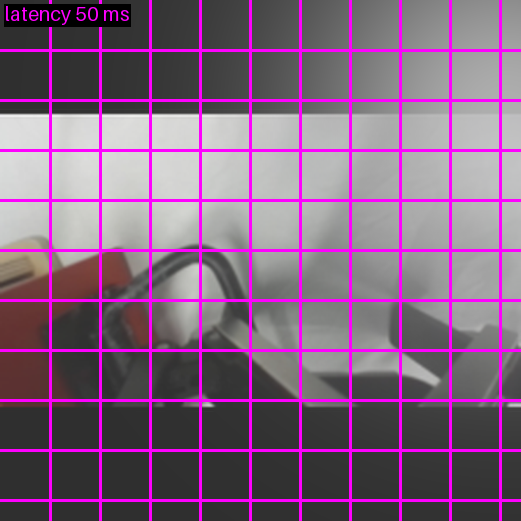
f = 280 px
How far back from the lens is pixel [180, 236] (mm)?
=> 149 millimetres
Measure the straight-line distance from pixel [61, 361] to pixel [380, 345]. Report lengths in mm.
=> 144 millimetres
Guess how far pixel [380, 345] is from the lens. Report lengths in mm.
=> 149 millimetres
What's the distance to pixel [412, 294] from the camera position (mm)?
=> 139 millimetres
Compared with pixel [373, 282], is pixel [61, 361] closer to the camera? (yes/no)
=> yes
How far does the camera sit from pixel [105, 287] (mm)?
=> 130 millimetres
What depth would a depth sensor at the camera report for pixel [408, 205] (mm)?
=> 128 millimetres
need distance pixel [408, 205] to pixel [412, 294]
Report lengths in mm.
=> 44 millimetres
